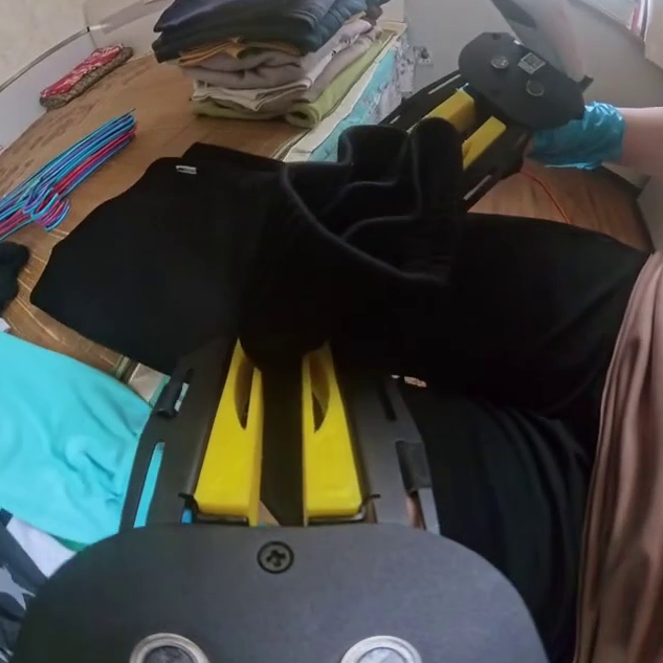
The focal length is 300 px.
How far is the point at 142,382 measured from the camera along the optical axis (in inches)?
10.19

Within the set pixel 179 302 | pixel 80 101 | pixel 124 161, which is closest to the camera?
pixel 179 302

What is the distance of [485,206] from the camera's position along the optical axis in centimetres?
112.9

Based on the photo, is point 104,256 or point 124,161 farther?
point 124,161

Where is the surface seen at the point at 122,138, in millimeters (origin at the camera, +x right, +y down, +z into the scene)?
(-475, -458, 488)

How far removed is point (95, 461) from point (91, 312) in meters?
0.18

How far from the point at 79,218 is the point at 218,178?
0.31m

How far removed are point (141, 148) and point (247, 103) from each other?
0.882 ft

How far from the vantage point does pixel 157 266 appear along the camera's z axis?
305mm

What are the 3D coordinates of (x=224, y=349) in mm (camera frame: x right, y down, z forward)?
(-38, 6, 100)

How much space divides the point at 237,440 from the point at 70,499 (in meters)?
0.26

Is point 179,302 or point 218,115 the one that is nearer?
point 179,302

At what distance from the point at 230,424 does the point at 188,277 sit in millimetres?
272

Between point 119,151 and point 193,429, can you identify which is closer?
point 193,429

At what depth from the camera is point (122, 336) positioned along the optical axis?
269 mm

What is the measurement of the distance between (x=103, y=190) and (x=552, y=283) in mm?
713

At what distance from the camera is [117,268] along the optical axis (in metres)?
0.30

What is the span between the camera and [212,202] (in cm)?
34.9

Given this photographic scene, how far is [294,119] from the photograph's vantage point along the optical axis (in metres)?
0.46

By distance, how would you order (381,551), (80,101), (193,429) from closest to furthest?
1. (381,551)
2. (193,429)
3. (80,101)

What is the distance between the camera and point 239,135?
1.525 feet

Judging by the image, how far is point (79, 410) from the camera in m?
0.24

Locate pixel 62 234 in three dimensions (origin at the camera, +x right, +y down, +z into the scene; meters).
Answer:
(-0.498, -0.185, 0.386)
